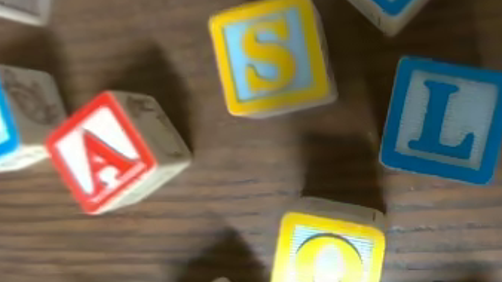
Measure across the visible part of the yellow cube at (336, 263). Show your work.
Actual size ~ 3.0 cm
Edges: (276, 252), (380, 271)
Size in pixels = sqrt((380 - 276)**2 + (271 - 252)**2) = 106 px
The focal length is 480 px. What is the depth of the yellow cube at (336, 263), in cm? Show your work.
Distance = focal length * actual size / size in pixels = 480 * 3.0 / 106 = 13.6 cm
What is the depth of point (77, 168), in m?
0.150
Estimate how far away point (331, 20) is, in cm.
16.2
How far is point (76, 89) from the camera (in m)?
0.182
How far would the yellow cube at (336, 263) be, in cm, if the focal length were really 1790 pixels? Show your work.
Distance = focal length * actual size / size in pixels = 1790 * 3.0 / 106 = 50.7 cm
